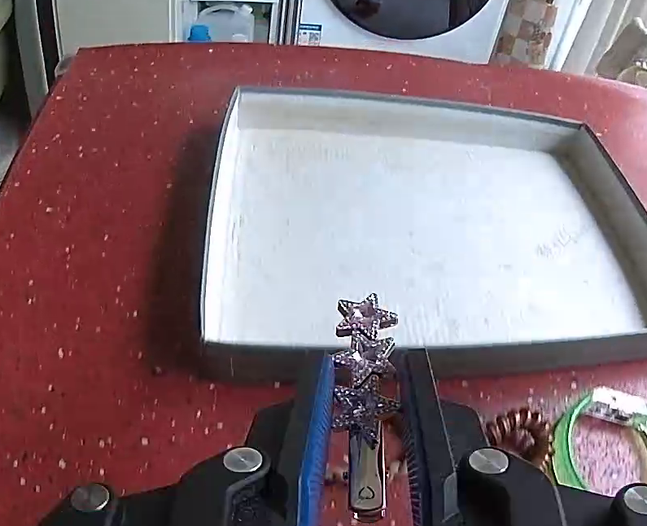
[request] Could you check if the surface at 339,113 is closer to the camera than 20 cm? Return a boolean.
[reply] false
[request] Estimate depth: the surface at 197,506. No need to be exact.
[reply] roughly 7 cm
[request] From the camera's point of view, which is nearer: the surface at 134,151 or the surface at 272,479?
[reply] the surface at 272,479
